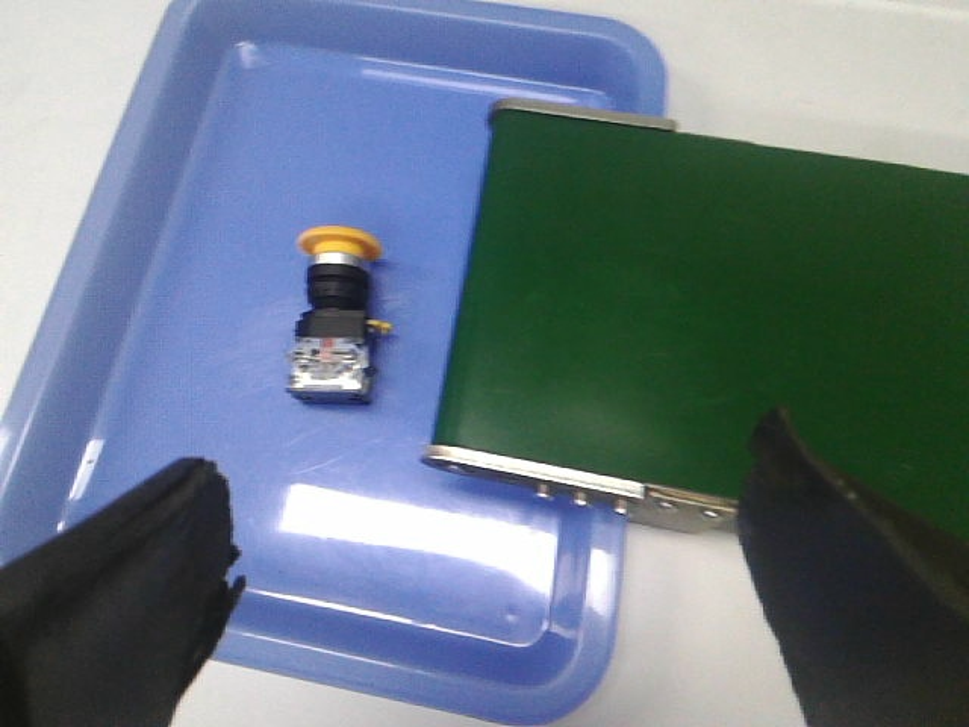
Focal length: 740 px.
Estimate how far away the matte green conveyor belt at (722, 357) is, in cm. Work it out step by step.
True span ≈ 15.5 cm
Edge pixels: (695, 515), (759, 146)
Apparent span = √((759 − 695)² + (515 − 146)²) = 375 px
Depth = focal length × true span ÷ apparent span = 740 × 15.5 ÷ 375 = 30.6 cm
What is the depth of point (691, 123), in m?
0.395
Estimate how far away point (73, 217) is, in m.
0.380
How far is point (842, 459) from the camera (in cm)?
26.7
